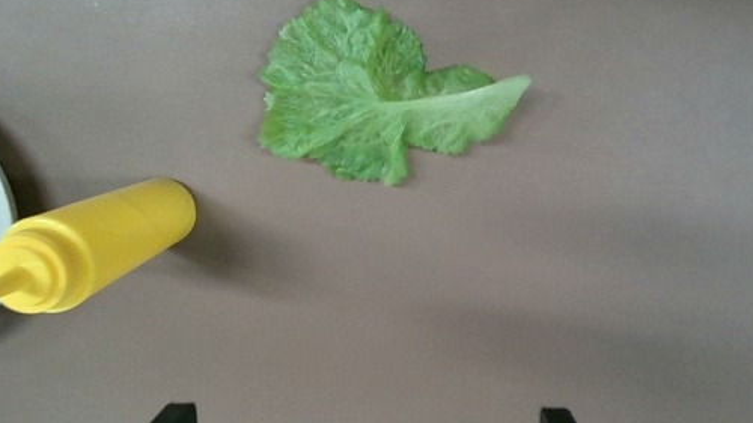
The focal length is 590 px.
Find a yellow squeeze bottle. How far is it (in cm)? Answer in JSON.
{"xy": [57, 255], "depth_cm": 26.5}
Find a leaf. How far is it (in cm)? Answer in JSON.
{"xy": [353, 97], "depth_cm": 37.2}
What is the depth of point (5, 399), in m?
0.443
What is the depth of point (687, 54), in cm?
38.2
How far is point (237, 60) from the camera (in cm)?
39.0
